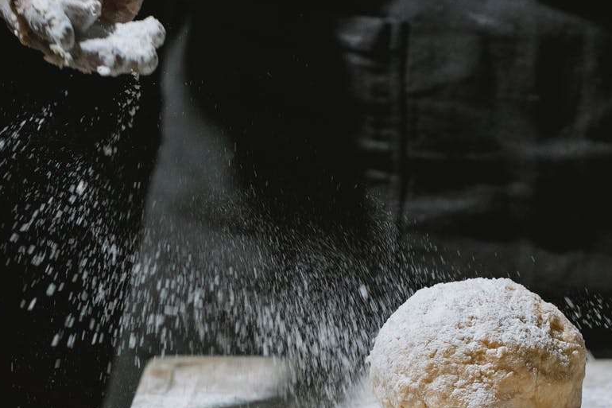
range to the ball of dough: 1.22 m.
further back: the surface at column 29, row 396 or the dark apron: The surface at column 29, row 396.
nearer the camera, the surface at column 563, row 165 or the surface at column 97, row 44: The surface at column 97, row 44.
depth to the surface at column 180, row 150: 1.47 m.
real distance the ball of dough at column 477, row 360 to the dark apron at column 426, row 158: 0.27 m.
